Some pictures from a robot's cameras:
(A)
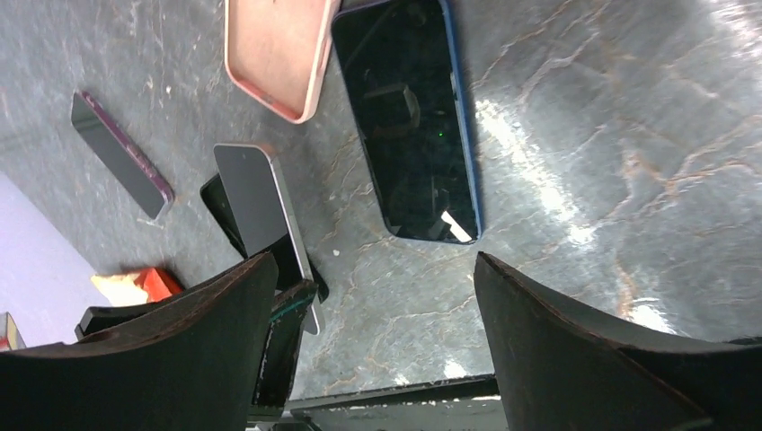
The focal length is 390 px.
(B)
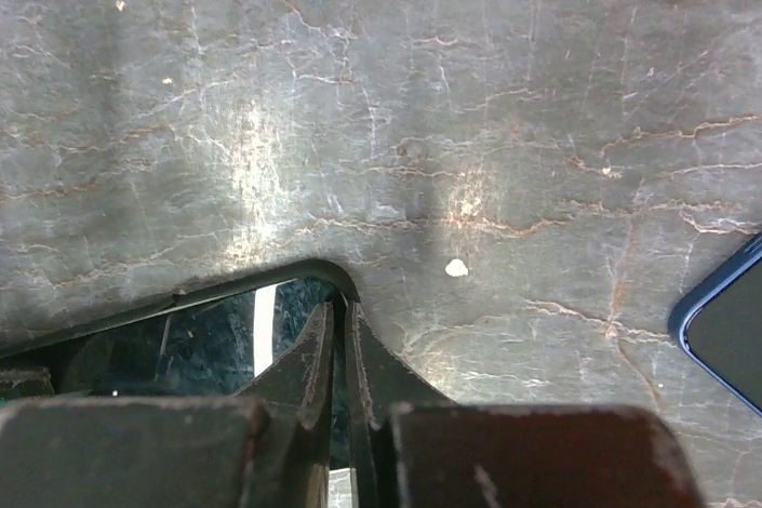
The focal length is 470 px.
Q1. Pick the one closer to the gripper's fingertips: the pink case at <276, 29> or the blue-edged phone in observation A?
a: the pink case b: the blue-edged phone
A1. b

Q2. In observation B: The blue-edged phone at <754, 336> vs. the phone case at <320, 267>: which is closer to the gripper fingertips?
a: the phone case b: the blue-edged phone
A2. a

